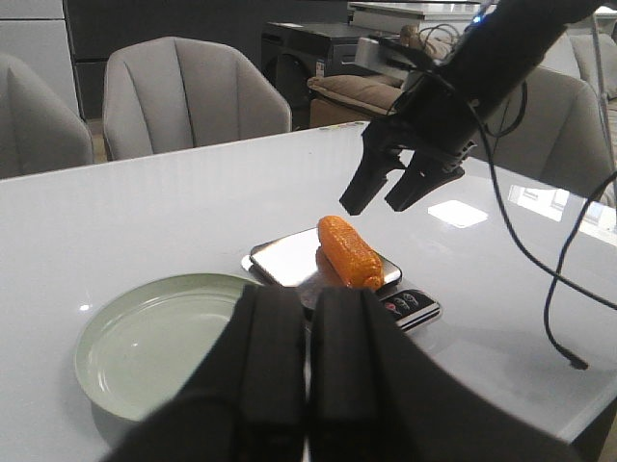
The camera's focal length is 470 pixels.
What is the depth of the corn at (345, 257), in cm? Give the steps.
True size ≈ 4.3 cm
Edges: (334, 268), (363, 241)
Apparent size = √((363 - 334)² + (268 - 241)²) = 40 px
Depth = focal length · true size / apparent size = 470 · 4.3 / 40 = 50.5 cm
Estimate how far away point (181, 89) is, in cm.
123.8
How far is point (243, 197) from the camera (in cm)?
77.1
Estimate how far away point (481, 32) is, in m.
0.358
